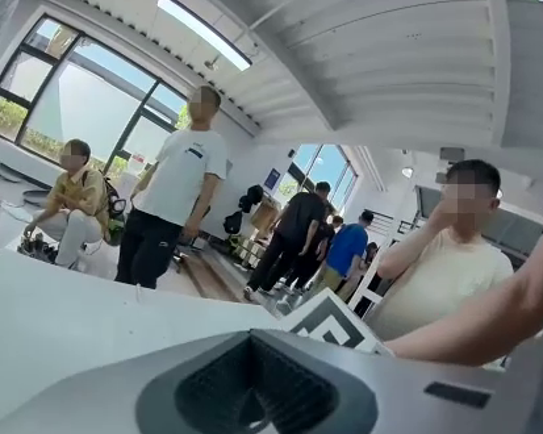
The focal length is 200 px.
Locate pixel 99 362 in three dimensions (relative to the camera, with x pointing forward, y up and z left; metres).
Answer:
(0.175, -0.203, 0.239)

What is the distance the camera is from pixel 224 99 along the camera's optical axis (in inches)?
132.32

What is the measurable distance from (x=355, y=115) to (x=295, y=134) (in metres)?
1.059

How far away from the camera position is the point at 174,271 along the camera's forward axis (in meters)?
2.320

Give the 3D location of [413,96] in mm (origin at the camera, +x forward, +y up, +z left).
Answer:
(1682, 1233, -1457)

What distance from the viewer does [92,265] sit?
55.51 inches

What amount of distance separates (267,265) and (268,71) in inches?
100.89

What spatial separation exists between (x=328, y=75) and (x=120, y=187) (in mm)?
3070

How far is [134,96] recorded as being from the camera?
2.676 m

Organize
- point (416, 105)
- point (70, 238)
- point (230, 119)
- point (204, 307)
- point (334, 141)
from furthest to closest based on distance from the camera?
point (230, 119)
point (334, 141)
point (416, 105)
point (70, 238)
point (204, 307)

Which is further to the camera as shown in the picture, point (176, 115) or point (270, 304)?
point (176, 115)

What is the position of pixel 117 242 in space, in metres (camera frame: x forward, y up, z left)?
(1.558, -0.225, 1.458)

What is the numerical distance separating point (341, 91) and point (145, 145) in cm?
316.2

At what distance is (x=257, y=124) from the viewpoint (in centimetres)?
392.0

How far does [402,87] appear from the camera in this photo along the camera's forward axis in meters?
1.661

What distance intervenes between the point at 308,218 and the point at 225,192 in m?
2.020

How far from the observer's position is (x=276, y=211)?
4.385 metres

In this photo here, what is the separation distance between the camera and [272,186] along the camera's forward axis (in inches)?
182.49

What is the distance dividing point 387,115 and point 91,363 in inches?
114.11

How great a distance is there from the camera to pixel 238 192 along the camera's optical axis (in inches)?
160.52

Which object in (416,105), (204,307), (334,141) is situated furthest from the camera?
(334,141)

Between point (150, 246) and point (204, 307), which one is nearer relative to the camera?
point (204, 307)

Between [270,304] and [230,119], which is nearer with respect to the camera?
[270,304]
